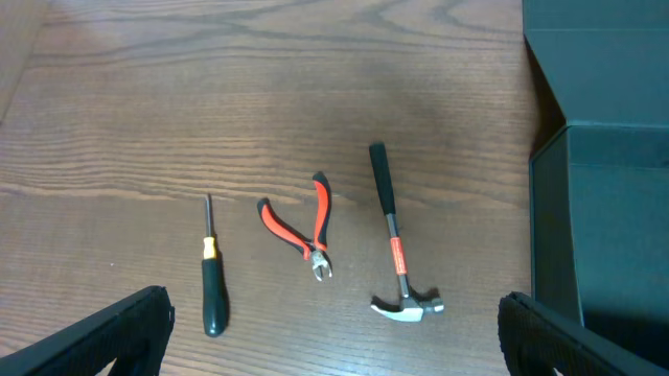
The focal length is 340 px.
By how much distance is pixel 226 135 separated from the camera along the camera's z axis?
1.353ft

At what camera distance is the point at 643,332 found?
284 mm

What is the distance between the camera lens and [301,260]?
352mm

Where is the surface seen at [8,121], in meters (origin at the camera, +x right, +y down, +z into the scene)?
(-0.463, -0.095, 0.475)

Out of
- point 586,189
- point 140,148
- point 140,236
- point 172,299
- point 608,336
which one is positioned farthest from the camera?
point 140,148

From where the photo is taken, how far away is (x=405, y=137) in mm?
375

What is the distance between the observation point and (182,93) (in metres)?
0.442

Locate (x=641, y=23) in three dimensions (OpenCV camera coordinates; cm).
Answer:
(33.2, -18.0, 36.7)

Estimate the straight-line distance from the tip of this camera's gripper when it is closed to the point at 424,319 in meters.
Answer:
0.253

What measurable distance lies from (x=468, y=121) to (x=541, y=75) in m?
0.098

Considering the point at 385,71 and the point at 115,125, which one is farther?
the point at 115,125

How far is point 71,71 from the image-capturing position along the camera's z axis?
1.595 feet

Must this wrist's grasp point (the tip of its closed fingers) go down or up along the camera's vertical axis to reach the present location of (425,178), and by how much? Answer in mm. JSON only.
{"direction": "up", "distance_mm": 45}

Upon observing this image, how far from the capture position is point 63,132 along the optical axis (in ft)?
1.491

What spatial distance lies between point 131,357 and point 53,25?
0.659 meters

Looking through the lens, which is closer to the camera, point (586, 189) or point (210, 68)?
point (586, 189)

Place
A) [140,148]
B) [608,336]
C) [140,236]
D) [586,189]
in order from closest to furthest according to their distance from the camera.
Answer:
1. [608,336]
2. [586,189]
3. [140,236]
4. [140,148]

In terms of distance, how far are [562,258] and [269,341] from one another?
0.271 metres

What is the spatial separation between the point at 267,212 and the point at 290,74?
0.180 meters

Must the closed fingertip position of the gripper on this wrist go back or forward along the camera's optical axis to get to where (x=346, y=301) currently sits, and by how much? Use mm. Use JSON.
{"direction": "forward", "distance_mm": 237}

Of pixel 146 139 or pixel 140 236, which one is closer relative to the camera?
pixel 140 236

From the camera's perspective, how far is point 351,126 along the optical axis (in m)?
0.389

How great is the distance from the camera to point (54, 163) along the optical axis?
440 millimetres

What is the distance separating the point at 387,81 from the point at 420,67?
0.043m

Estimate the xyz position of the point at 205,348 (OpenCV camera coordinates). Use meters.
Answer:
(-0.132, 0.161, 0.340)

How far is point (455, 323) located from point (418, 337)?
1.43 inches

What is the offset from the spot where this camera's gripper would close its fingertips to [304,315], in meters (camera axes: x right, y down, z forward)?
(-0.031, 0.092, 0.239)
